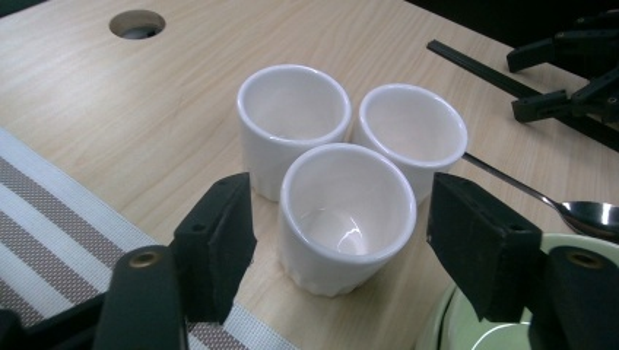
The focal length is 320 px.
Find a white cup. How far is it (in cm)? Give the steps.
Position in the image: (292, 102)
Endpoints: (244, 156), (329, 78)
Size in the image = sqrt((329 - 244)^2 + (156 - 78)^2) = 115 px
Physical size ≈ 6.9 cm
Distance from the camera = focal length * physical size / size in the image = 320 * 6.9 / 115 = 19.2 cm
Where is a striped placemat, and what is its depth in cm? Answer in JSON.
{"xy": [67, 236], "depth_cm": 18.5}
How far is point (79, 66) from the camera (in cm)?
26.1
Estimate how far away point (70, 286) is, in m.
0.171
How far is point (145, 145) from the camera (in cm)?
22.7
